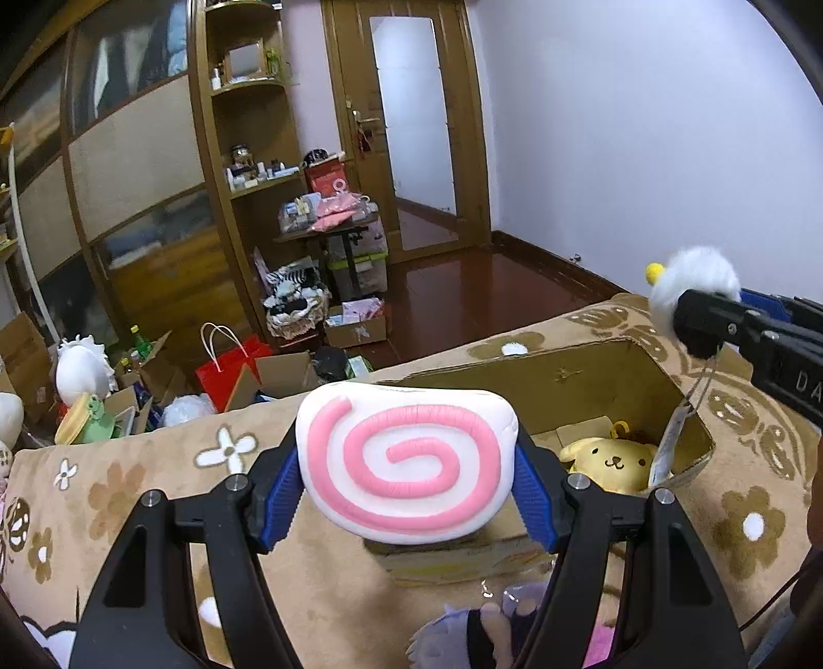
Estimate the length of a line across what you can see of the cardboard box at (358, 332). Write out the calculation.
Actual size: about 23.5 cm
Endpoints: (326, 336), (385, 329)
Size in pixels = sqrt((385 - 326)^2 + (336 - 329)^2) = 59 px
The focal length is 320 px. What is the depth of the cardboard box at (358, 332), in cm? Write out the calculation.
Depth = focal length * actual size / size in pixels = 320 * 23.5 / 59 = 127.5 cm
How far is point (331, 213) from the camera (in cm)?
101.9
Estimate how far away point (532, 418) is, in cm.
28.5
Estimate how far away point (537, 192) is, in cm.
156.4
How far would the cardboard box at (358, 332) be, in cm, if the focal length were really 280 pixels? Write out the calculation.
Depth = focal length * actual size / size in pixels = 280 * 23.5 / 59 = 111.5 cm
